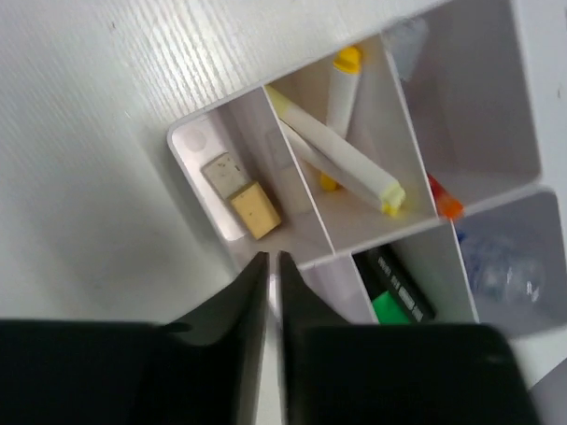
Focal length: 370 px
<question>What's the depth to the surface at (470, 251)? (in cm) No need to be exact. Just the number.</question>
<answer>21</answer>
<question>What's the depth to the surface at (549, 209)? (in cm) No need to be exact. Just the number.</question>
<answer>18</answer>
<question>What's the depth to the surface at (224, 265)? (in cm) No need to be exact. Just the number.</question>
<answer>27</answer>
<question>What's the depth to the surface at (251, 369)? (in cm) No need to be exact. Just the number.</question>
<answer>9</answer>
